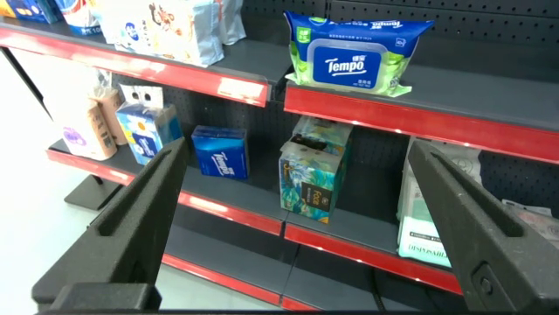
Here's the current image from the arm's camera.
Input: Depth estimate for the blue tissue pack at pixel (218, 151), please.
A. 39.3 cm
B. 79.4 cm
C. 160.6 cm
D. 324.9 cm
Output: B. 79.4 cm
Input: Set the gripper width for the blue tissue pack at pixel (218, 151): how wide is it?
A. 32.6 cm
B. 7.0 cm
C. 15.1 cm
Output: C. 15.1 cm
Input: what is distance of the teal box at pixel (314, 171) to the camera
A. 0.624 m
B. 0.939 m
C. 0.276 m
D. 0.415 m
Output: A. 0.624 m
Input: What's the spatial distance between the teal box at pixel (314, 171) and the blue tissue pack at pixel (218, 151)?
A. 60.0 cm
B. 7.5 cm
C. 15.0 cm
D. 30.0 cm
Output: D. 30.0 cm
